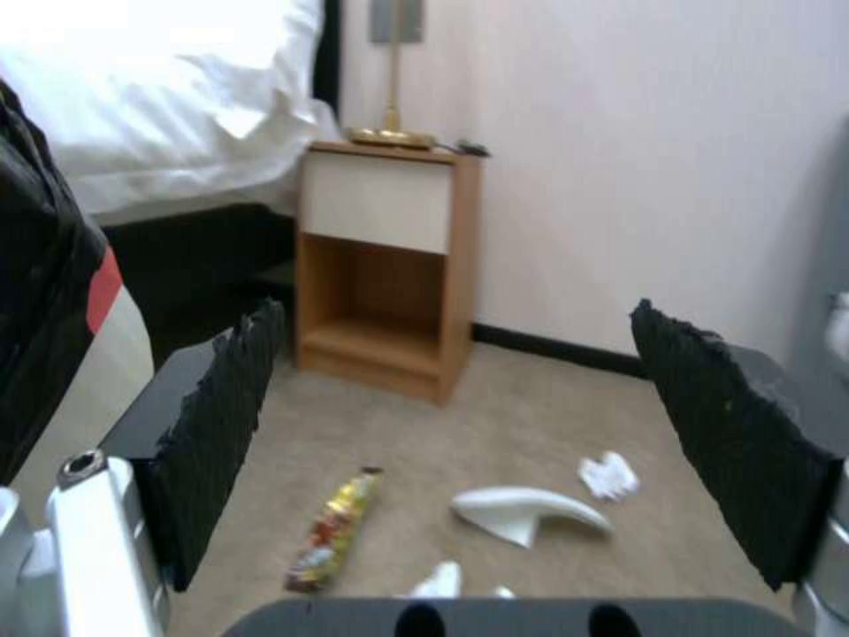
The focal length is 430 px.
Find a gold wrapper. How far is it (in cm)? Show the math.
Position in the image: (332, 533)
Edges: (315, 519), (354, 539)
Apparent span = √((354 − 315)² + (539 − 519)²) = 44 px
Physical span ≈ 7.0 cm
Distance from the camera = focal length × physical span / apparent span = 430 × 7.0 / 44 = 68.4 cm
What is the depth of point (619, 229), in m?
1.173
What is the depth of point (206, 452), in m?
0.083
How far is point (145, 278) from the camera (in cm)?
77.9
